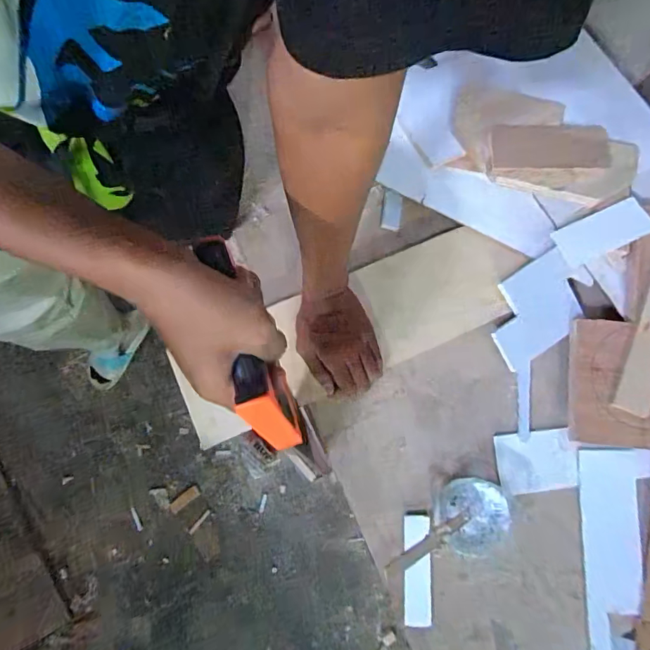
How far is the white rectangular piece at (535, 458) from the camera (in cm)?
52.7
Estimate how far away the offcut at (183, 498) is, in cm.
126.6
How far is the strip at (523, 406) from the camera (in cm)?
54.9
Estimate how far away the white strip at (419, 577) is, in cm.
50.1
